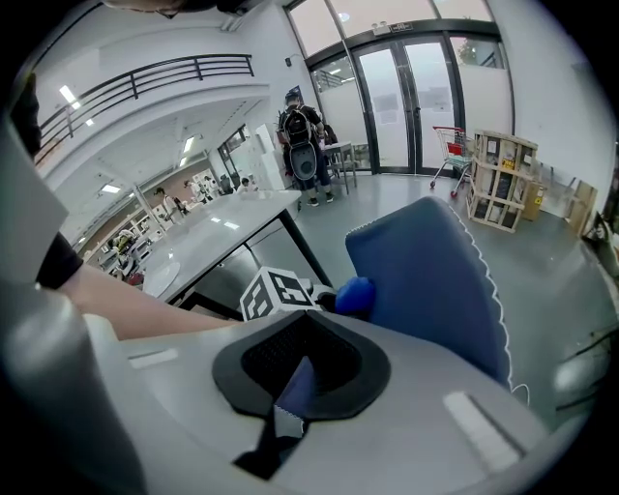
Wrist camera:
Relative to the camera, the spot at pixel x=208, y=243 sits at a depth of 1.4 feet.
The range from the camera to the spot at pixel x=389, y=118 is 6.5 feet.
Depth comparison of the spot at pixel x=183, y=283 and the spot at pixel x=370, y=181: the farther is the spot at pixel x=370, y=181.
